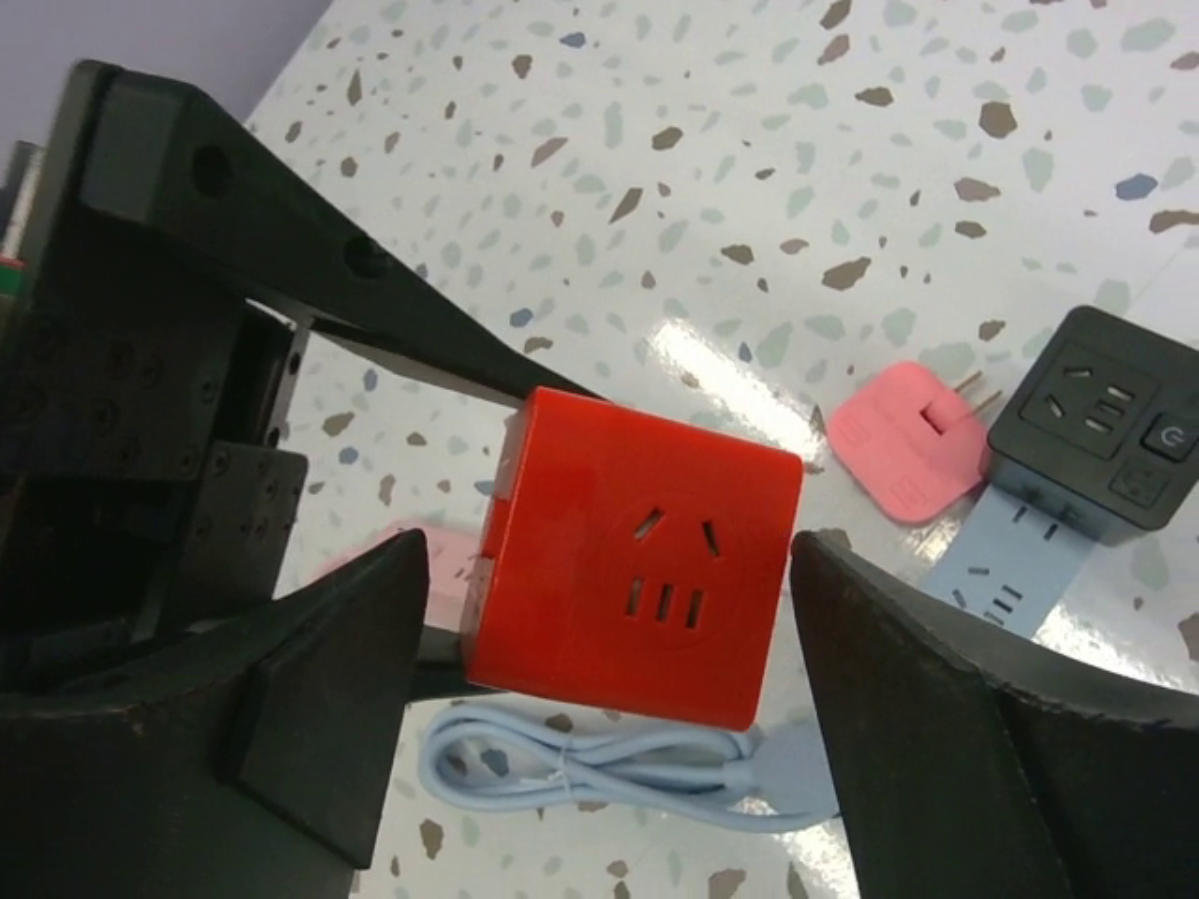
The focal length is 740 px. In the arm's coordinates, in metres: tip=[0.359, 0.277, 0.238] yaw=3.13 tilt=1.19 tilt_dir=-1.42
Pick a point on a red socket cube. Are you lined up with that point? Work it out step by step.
Red socket cube: at (637, 562)
Where the gripper would land if lowered vertically: (607, 549)
Error right in the image: about 0.007 m
Error up in the image: about -0.003 m
Image right, in the arm's axes = (cos(yaw), sin(yaw)) = (cos(3.13), sin(3.13)) = (-1.000, 0.012)
Image up, in the arm's axes = (-sin(yaw), cos(yaw)) = (-0.012, -1.000)
Move = error right * image right + error up * image up = 0.007 * (-1.000, 0.012) + (-0.003) * (-0.012, -1.000) = (-0.007, 0.003) m
Target = tip + move = (0.359, 0.277) + (-0.007, 0.003) = (0.352, 0.280) m
Length of the move = sqrt((-0.007)^2 + 0.003^2) = 0.008 m
Lined up (within 0.02 m)? 0.008 < 0.02, so yes
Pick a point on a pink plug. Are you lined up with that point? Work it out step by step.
Pink plug: at (915, 441)
Where the gripper would land if lowered vertically: (607, 549)
Error right in the image: about 0.062 m
Error up in the image: about 0.075 m
Image right, in the arm's axes = (cos(yaw), sin(yaw)) = (cos(3.13), sin(3.13)) = (-1.000, 0.012)
Image up, in the arm's axes = (-sin(yaw), cos(yaw)) = (-0.012, -1.000)
Move = error right * image right + error up * image up = 0.062 * (-1.000, 0.012) + 0.075 * (-0.012, -1.000) = (-0.063, -0.074) m
Target = tip + move = (0.359, 0.277) + (-0.063, -0.074) = (0.296, 0.203) m
Length of the move = sqrt((-0.063)^2 + (-0.074)^2) = 0.097 m
Lined up (within 0.02 m)? 0.097 >= 0.02, so no
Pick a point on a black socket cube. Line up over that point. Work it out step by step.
Black socket cube: at (1106, 441)
Where the gripper would land if lowered vertically: (607, 549)
Error right in the image: about 0.119 m
Error up in the image: about 0.048 m
Image right, in the arm's axes = (cos(yaw), sin(yaw)) = (cos(3.13), sin(3.13)) = (-1.000, 0.012)
Image up, in the arm's axes = (-sin(yaw), cos(yaw)) = (-0.012, -1.000)
Move = error right * image right + error up * image up = 0.119 * (-1.000, 0.012) + 0.048 * (-0.012, -1.000) = (-0.120, -0.047) m
Target = tip + move = (0.359, 0.277) + (-0.120, -0.047) = (0.239, 0.230) m
Length of the move = sqrt((-0.120)^2 + (-0.047)^2) = 0.129 m
Lined up before moving (within 0.02 m)? 0.129 >= 0.02, so no
